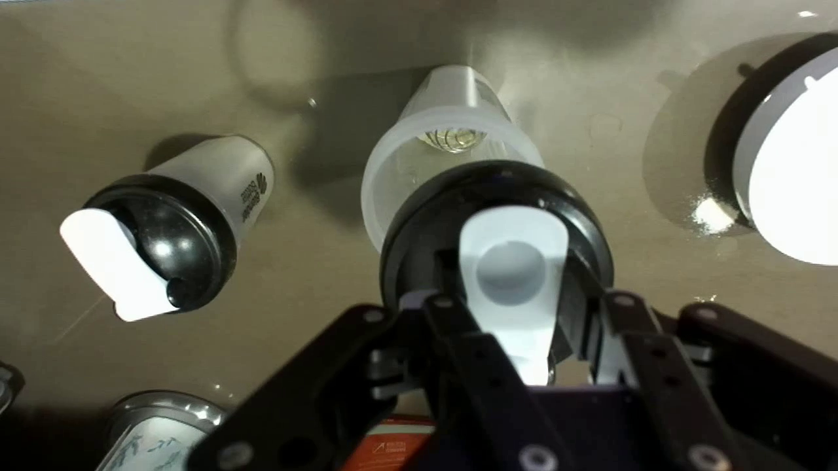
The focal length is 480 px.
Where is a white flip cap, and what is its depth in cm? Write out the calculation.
Position in the image: (97, 237)
Opposite edges: (77, 210), (154, 314)
Size in the image = √((154 − 77)² + (314 − 210)²) = 129 px
Actual size ≈ 7.3 cm
Depth = focal length × actual size ÷ size in the image = 480 × 7.3 ÷ 129 = 27.2 cm
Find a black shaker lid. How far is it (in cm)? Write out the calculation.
Position in the image: (175, 223)
Opposite edges: (125, 177), (221, 287)
Size in the image = √((221 − 125)² + (287 − 177)²) = 146 px
Actual size ≈ 8.7 cm
Depth = focal length × actual size ÷ size in the image = 480 × 8.7 ÷ 146 = 28.6 cm
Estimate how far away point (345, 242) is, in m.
0.46
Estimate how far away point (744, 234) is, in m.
0.44
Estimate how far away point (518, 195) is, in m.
0.17
